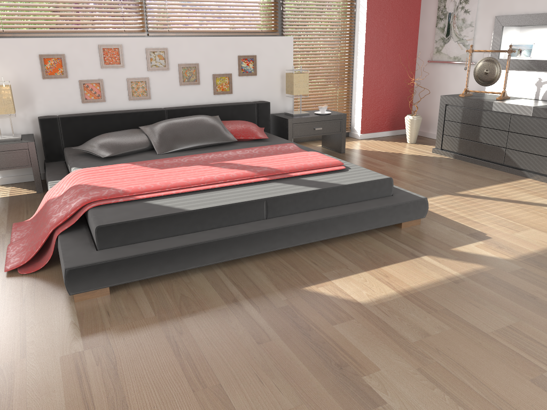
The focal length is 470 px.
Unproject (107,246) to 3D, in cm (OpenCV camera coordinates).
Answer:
(-83, 21, 235)

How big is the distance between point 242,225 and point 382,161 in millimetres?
2538

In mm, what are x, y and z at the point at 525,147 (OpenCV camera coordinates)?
(2199, -505, 4127)

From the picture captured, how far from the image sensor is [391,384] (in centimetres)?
168

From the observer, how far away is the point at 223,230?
8.41 feet

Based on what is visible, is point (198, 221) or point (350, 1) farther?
point (350, 1)

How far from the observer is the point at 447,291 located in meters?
2.29

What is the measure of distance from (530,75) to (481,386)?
3.89m

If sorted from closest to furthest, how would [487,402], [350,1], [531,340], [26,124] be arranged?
[487,402]
[531,340]
[26,124]
[350,1]

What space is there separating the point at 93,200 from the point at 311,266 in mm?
1240

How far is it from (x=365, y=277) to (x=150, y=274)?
1.08 metres

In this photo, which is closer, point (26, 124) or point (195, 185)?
point (195, 185)

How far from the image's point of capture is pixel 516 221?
10.3ft

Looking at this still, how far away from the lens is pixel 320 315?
210 centimetres

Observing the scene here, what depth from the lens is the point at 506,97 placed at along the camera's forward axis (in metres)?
4.54

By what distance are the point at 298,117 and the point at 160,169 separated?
6.44 feet

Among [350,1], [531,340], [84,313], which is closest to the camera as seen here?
[531,340]

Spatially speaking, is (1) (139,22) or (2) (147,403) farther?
(1) (139,22)

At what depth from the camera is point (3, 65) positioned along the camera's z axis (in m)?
3.88

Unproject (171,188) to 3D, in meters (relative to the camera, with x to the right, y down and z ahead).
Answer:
(-0.60, -0.10, 2.78)

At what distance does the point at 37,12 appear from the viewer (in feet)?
13.5

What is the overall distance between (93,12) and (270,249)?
3130 mm

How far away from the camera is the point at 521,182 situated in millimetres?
4001
